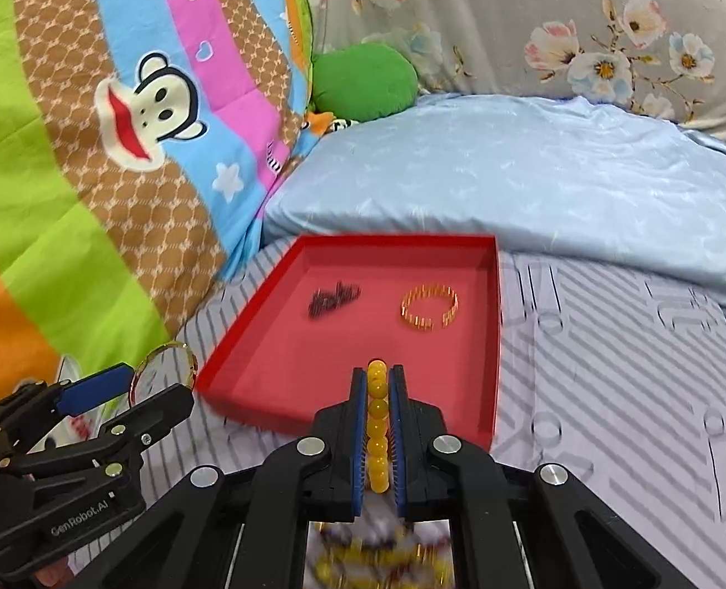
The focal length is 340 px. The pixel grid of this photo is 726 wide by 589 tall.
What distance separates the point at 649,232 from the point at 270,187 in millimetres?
598

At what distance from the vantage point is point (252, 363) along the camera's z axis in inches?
13.13

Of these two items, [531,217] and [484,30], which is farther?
[484,30]

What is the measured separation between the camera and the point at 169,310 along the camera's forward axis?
392 millimetres

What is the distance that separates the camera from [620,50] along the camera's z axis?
593 mm

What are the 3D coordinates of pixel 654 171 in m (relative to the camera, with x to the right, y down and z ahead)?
(0.564, -0.243, 0.459)

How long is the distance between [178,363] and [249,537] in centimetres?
36.2

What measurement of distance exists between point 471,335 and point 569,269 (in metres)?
0.158

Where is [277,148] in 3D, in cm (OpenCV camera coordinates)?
(-16.3, -27.6, 59.8)

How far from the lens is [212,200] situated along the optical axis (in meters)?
0.450

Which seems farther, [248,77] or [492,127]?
[492,127]

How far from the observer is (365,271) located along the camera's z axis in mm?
419

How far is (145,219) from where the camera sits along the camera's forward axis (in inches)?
14.86

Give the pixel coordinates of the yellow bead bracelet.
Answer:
(376, 421)

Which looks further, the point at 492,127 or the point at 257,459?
the point at 492,127

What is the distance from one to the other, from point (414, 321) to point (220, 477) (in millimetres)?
285

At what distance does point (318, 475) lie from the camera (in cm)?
7.0

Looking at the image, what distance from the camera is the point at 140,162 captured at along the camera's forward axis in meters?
0.376
